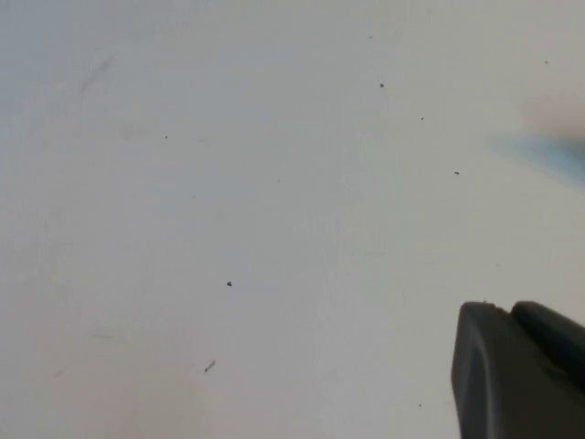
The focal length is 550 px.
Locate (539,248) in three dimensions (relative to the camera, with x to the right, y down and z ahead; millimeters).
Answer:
(134, 11, 298)

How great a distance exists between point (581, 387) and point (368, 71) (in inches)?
14.85

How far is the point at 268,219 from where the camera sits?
326 mm

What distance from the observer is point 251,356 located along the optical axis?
0.26m

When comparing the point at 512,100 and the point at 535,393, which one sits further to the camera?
the point at 512,100

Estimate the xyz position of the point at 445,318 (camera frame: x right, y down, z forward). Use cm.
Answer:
(7.6, 4.5, 27.0)

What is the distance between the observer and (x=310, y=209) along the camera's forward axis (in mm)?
330

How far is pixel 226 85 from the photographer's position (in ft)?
1.38

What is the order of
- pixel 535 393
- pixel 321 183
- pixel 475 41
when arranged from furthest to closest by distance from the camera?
pixel 475 41 → pixel 321 183 → pixel 535 393

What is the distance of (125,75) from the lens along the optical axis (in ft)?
1.41

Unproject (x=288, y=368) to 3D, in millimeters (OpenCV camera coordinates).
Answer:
(0, 66, 258)

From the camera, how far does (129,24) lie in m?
0.48

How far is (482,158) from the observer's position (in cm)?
35.2

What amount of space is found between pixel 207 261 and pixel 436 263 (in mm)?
125

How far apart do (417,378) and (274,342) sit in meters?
0.07

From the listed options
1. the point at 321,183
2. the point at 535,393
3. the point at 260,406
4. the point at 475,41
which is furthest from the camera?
the point at 475,41

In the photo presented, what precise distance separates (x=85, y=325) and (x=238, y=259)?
8.5 cm

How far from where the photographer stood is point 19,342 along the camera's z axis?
280mm

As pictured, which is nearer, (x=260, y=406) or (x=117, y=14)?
(x=260, y=406)

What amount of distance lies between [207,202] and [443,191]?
0.470ft

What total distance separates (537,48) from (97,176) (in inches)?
13.83

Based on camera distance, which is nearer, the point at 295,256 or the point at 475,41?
the point at 295,256

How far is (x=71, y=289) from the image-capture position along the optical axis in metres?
0.30
